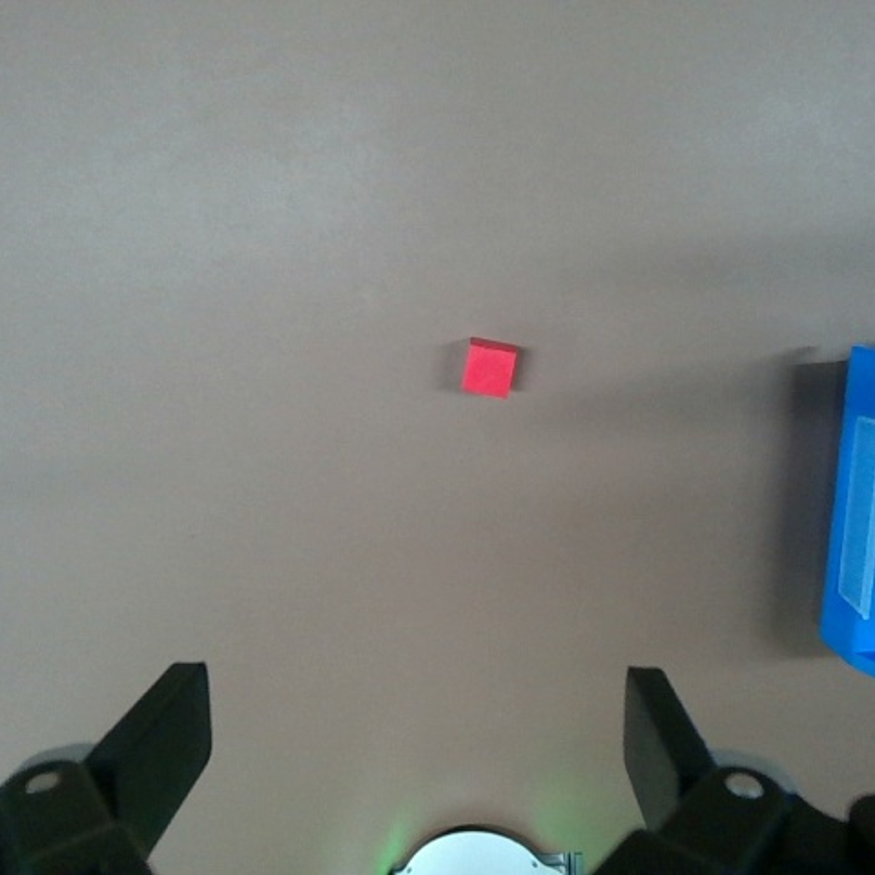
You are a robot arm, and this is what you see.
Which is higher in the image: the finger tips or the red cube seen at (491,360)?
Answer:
the red cube seen at (491,360)
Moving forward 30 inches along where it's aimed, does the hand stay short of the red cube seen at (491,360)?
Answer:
nope
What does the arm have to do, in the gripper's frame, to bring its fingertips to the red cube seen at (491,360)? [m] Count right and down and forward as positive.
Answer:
[0.030, -0.093, 0.368]
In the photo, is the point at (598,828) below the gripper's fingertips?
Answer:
yep
